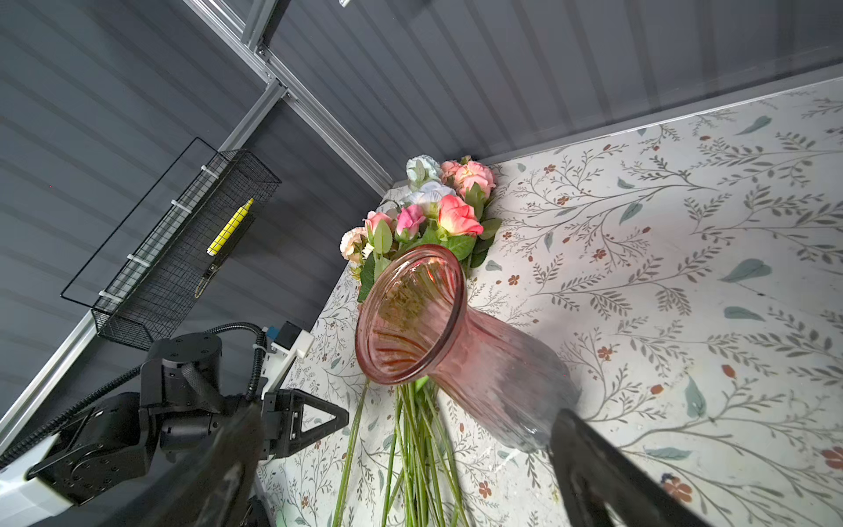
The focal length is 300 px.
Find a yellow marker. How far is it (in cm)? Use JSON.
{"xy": [241, 213], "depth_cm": 55.9}
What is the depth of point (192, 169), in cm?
63.7
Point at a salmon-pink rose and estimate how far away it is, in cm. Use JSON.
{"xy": [458, 220], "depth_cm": 44.7}
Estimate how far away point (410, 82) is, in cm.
58.2
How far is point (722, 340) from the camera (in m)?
0.247
